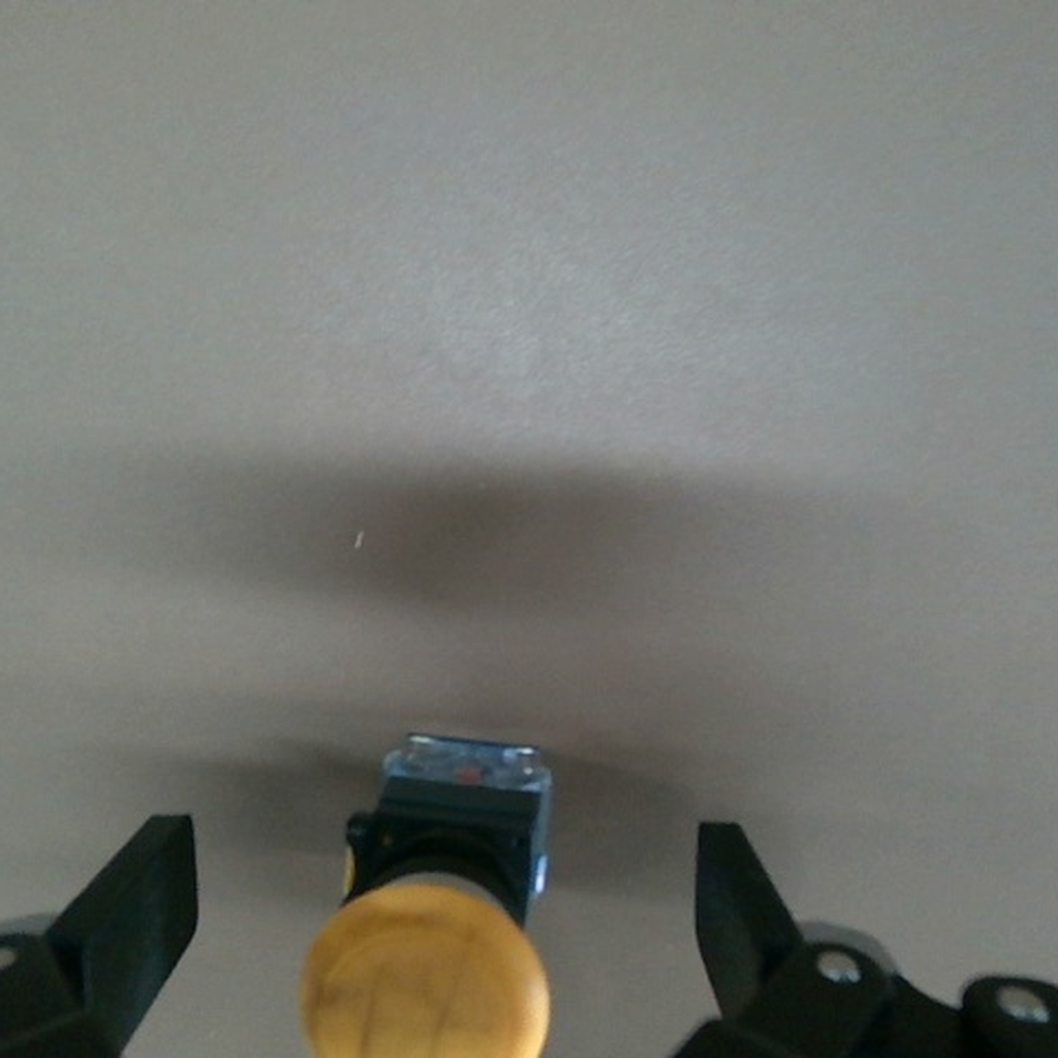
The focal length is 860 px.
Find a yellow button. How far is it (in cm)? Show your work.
Pixel: (433, 948)
Edges: (303, 969), (545, 969)
Apparent span = 545 - 303 = 242 px
Physical span: about 3.7 cm
Distance = focal length * physical span / apparent span = 860 * 3.7 / 242 = 13.1 cm
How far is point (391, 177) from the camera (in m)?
0.189
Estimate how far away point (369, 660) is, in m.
0.202
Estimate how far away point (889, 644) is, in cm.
19.9
